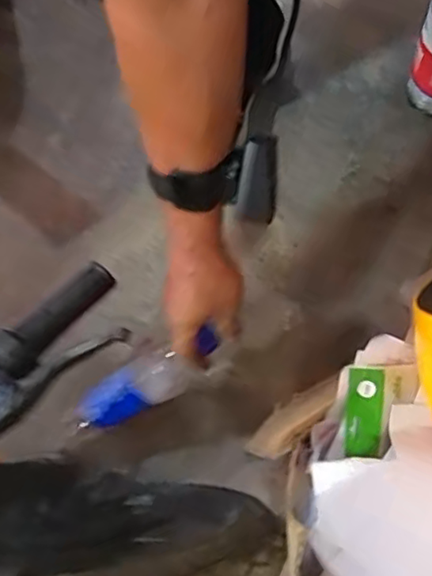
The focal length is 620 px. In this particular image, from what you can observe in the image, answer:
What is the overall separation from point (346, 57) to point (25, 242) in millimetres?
506

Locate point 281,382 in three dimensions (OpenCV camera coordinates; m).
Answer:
(0.082, 0.118, 0.761)

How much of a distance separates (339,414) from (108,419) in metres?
0.290

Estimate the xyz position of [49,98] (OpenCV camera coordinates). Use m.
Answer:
(-0.223, -0.256, 0.887)

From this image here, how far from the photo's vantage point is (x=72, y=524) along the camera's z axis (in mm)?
517

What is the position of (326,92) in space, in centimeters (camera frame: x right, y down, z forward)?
(15.5, -27.2, 86.4)

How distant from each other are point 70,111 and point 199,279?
1.435 ft

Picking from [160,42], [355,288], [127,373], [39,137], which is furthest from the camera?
[39,137]

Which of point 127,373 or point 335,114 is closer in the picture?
point 127,373

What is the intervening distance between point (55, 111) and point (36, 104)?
0.029 m

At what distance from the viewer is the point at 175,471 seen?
740mm

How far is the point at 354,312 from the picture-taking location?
778 mm

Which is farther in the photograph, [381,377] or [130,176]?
[130,176]

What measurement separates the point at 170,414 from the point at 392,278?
33.5 cm

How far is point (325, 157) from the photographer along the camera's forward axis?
852 millimetres

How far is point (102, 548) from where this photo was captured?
20.44 inches

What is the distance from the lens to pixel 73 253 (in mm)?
821

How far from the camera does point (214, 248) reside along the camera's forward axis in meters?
0.532

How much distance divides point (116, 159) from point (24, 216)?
141 mm

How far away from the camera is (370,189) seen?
81.7 cm

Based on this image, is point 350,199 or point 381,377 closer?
point 381,377

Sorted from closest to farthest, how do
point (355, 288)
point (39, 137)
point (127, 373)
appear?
point (127, 373)
point (355, 288)
point (39, 137)

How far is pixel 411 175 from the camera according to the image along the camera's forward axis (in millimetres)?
813
